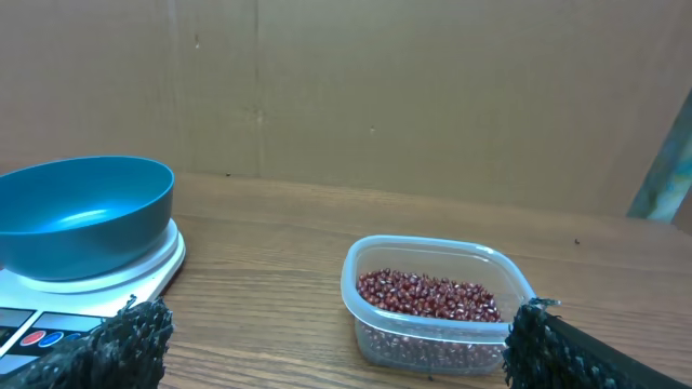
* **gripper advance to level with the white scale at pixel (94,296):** 17.3 centimeters
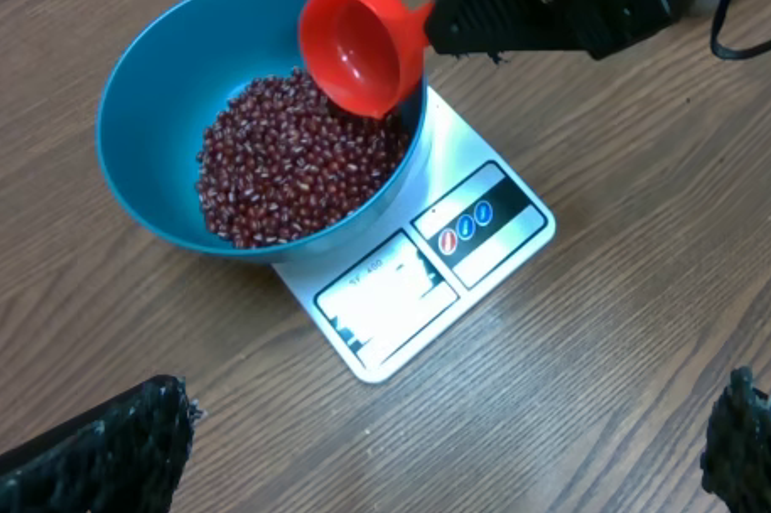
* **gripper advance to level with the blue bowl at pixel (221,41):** 26.7 centimeters
